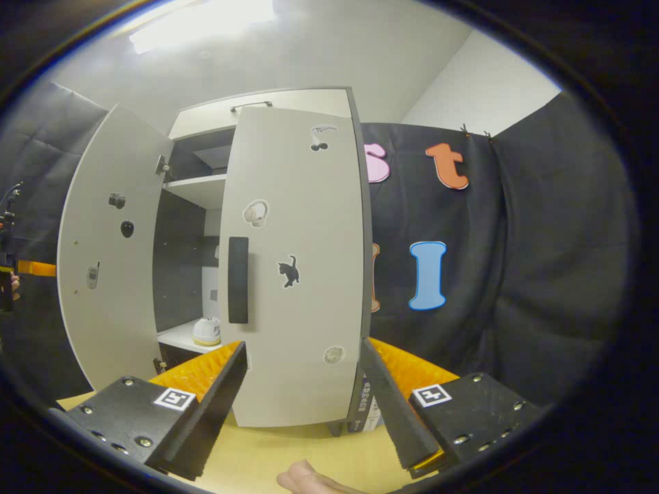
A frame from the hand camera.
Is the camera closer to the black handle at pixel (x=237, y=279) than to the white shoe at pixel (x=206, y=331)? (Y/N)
Y
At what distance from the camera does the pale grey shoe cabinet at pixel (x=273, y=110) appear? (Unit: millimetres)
The distance from the camera to the pale grey shoe cabinet at pixel (x=273, y=110) comes out to 392 mm.
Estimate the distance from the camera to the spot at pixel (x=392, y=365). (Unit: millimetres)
From where the picture was taken, the spot at pixel (x=392, y=365) is about 108 mm away.
